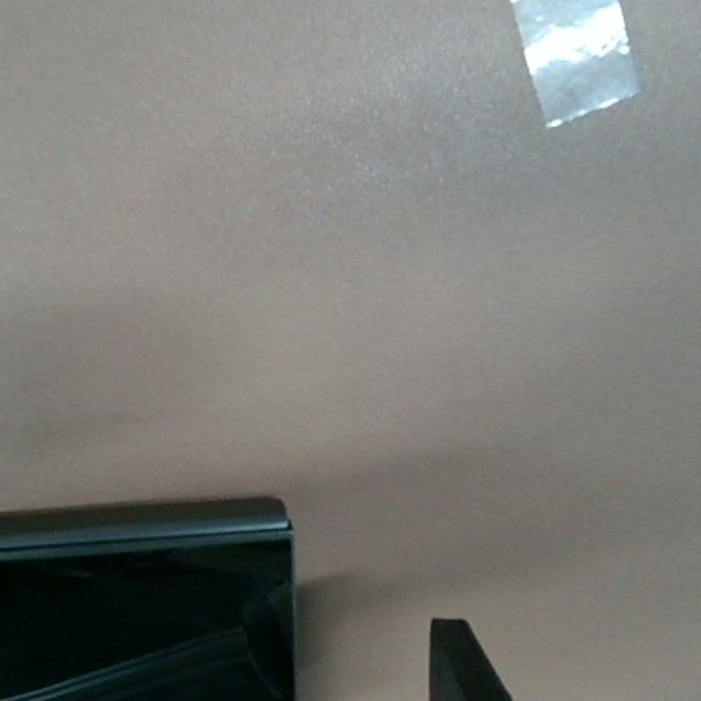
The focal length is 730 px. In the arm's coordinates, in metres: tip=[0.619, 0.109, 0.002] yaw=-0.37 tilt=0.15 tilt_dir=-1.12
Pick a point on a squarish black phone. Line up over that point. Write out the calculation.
Squarish black phone: at (129, 645)
Spot straight below the gripper: (216, 636)
Gap right in the image ≈ -0.019 m
Gap up in the image ≈ 0.000 m
Image right, in the arm's axes = (cos(yaw), sin(yaw)) = (cos(-0.37), sin(-0.37)) = (0.932, -0.362)
Image up, in the arm's axes = (-sin(yaw), cos(yaw)) = (0.362, 0.932)
Move = gap right × image right + gap up × image up = -0.019 × (0.932, -0.362) + 0.000 × (0.362, 0.932) = (-0.018, 0.007) m
Target = tip + move = (0.619, 0.109) + (-0.018, 0.007) = (0.601, 0.116) m
Distance to move = √((-0.018)² + 0.007²) = 0.019 m
Lined up before the move (within 0.02 m)? 0.019 < 0.02, so yes
